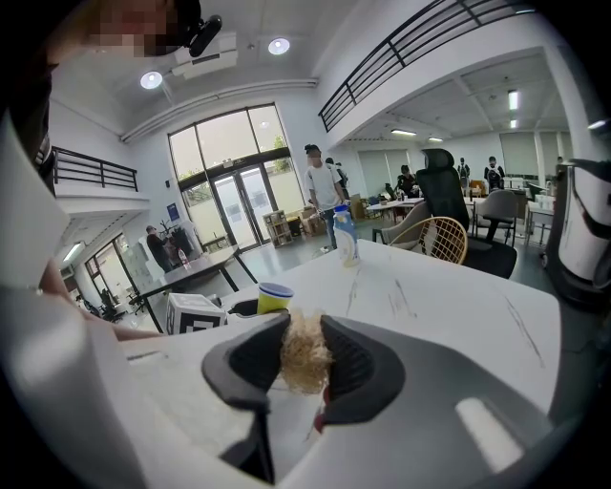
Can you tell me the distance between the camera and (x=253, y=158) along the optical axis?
3686 millimetres

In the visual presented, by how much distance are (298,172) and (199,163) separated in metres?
2.958

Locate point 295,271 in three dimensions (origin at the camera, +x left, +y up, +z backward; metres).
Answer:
(0.043, -0.098, -0.523)

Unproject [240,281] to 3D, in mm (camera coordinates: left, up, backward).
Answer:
(1191, -644, -2382)

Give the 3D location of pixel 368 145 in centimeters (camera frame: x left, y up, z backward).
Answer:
(-211.0, 345.6, -420.6)

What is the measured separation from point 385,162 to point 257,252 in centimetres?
534.6

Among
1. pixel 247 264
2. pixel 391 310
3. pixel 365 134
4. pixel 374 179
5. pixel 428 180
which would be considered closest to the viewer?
pixel 391 310

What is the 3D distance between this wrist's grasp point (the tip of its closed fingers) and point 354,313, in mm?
215

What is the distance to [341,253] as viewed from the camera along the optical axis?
450 millimetres

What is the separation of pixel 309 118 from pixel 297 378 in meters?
5.309

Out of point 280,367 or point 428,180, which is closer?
point 280,367

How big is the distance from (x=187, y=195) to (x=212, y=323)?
16.092 feet

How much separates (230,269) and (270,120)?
4441mm

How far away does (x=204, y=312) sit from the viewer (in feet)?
0.502

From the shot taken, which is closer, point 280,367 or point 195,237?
point 280,367

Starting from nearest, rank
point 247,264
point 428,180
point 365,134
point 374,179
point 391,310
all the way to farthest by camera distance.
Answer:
1. point 391,310
2. point 428,180
3. point 247,264
4. point 365,134
5. point 374,179

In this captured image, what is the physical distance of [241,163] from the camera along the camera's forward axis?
142.83 inches

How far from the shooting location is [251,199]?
395.6 centimetres

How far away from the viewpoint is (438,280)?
26.3 centimetres

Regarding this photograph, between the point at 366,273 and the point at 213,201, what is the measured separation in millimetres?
4540

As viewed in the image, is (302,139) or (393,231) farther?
(302,139)

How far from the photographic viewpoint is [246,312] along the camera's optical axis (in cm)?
27.1

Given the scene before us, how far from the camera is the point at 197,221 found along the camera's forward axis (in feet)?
11.774

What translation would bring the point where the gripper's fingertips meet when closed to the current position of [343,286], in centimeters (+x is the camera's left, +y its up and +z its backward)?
(-10.3, -5.6, -26.4)

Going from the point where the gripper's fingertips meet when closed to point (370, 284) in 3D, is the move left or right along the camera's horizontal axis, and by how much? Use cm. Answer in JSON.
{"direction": "right", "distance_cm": 16.8}

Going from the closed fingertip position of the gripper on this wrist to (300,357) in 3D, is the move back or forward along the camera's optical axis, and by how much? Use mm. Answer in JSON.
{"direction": "back", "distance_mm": 20}

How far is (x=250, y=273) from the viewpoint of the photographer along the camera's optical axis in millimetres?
1752
